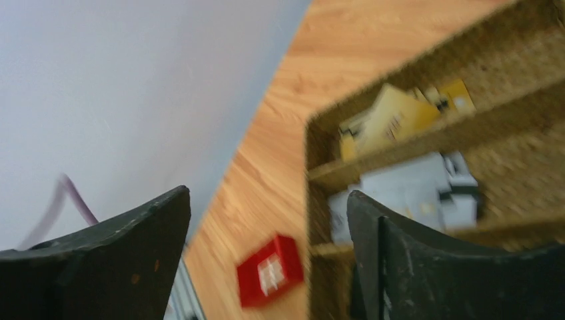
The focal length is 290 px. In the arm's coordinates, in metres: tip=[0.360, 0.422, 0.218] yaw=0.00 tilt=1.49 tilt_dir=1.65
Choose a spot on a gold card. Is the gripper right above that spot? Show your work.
Gold card: at (401, 116)
Spot straight below the gripper: (430, 256)
Error right in the picture: about 0.028 m, ignoring height (the point only appears left of the landing spot because of the viewpoint)
Error up in the picture: about 0.120 m
Picture right, in the arm's axes = (cos(yaw), sin(yaw)) = (cos(0.00), sin(0.00)) = (1.000, 0.000)
Picture up, in the arm's axes = (-sin(yaw), cos(yaw)) = (0.000, 1.000)
Move = error right * picture right + error up * picture up = 0.028 * (1.000, 0.000) + 0.120 * (0.000, 1.000) = (0.028, 0.120) m
Target = tip + move = (0.360, 0.422) + (0.028, 0.120) = (0.388, 0.542) m
Length of the move = sqrt(0.028^2 + 0.120^2) = 0.123 m
Lined up (within 0.02 m)? 0.123 >= 0.02, so no
